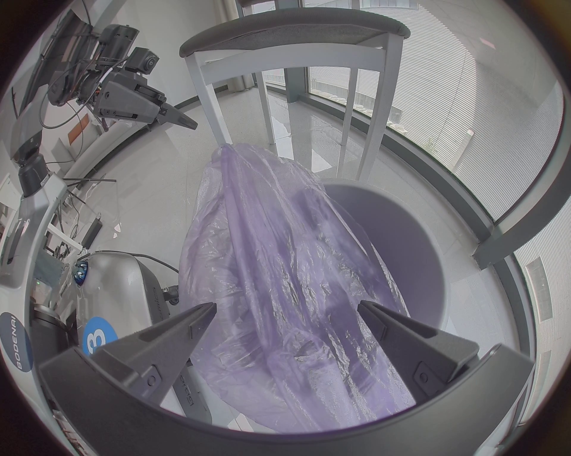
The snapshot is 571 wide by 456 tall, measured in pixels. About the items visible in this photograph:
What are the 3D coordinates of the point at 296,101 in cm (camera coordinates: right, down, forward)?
(8.2, -99.2, 98.1)

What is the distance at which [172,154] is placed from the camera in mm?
825

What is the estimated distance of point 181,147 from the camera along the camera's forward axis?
858 millimetres

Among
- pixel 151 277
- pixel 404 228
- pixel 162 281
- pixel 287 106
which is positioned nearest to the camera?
pixel 404 228

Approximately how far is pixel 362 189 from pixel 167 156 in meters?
1.191

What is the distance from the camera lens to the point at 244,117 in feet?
3.115

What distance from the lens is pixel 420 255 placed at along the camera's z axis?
131 millimetres

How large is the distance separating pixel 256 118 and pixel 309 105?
400 millimetres

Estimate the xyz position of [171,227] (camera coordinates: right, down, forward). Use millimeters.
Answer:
(-413, -5, 480)

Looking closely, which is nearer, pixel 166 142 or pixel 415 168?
pixel 415 168

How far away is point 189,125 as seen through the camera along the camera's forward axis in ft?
0.567

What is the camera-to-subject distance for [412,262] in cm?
14.1

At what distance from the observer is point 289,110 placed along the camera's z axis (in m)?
0.898

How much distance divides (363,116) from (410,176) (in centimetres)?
45.0

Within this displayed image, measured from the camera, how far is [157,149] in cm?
97.0

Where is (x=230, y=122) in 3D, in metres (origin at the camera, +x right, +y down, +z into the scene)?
(-0.396, -0.766, 0.937)

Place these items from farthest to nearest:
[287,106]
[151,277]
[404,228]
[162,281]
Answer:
[287,106] → [162,281] → [151,277] → [404,228]

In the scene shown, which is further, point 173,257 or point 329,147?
point 329,147

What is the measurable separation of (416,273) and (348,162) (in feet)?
1.715

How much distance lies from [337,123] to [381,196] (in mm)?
835

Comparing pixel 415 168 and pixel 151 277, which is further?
pixel 415 168

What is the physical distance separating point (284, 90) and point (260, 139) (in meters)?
0.943

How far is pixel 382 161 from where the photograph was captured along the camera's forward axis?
53.0 centimetres
